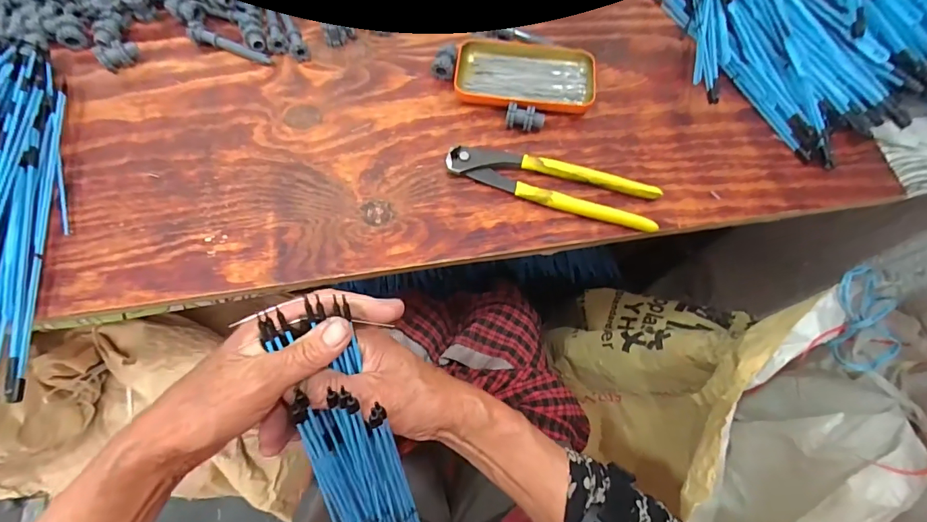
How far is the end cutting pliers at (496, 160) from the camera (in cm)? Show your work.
Edge pixels: (446, 168), (658, 224)
Physical size across the line of sight ~ 21.0 cm
Size in pixels = sqrt((658 - 446)**2 + (224 - 168)**2) = 219 px
Focal length ~ 430 px
Depth = focal length * physical size / size in pixels = 430 * 21.0 / 219 = 41.2 cm
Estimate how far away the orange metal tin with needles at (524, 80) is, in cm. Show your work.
Edge pixels: (454, 69), (596, 83)
Physical size across the line of sight ~ 15.2 cm
Size in pixels = sqrt((596 - 454)**2 + (83 - 69)**2) = 143 px
Depth = focal length * physical size / size in pixels = 430 * 15.2 / 143 = 45.7 cm
